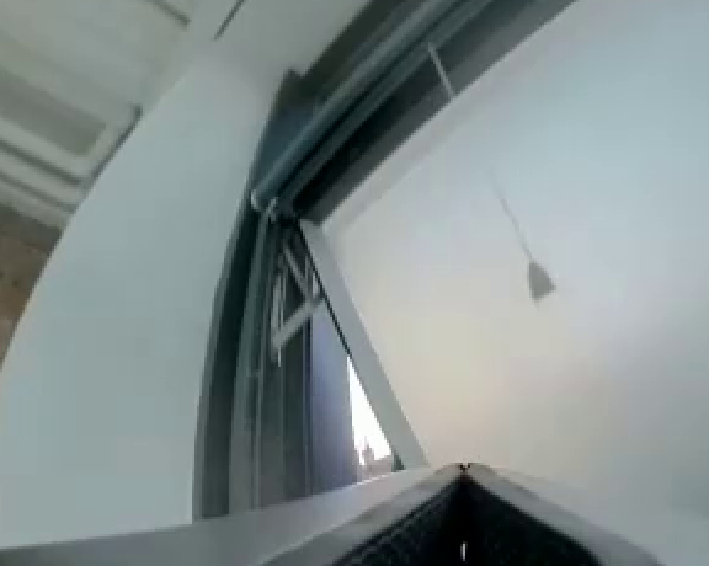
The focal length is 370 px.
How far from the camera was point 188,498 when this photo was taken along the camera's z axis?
0.426 metres

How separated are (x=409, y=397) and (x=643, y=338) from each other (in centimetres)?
36.0

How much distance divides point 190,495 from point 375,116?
1.905ft

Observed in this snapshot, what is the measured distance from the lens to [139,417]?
0.448 meters

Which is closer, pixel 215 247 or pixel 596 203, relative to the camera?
pixel 596 203

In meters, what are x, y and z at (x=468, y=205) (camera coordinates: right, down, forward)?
(0.162, -0.114, 0.514)

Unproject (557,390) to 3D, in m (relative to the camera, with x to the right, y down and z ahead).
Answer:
(0.248, 0.139, 0.408)

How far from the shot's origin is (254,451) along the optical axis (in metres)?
0.432

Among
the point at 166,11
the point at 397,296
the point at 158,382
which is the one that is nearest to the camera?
the point at 158,382

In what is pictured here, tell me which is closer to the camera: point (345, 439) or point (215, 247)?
point (345, 439)

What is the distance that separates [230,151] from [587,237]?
764mm

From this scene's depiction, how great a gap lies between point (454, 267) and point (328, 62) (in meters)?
0.984

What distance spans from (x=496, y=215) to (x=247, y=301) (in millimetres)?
384

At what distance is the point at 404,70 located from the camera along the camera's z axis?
1.653ft

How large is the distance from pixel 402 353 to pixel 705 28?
0.640 m

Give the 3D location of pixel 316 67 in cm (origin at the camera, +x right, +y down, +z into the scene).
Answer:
(-15.8, -71.4, 118.2)

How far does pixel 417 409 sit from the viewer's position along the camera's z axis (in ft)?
1.848

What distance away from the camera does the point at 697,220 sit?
29.1cm

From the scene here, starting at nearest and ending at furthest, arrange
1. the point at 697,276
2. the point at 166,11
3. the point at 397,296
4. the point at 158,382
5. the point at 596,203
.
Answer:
the point at 697,276 < the point at 596,203 < the point at 158,382 < the point at 397,296 < the point at 166,11

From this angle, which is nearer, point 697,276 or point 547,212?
point 697,276

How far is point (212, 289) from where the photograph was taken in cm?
62.6

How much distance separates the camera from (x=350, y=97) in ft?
1.785

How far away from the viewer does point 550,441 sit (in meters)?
0.410
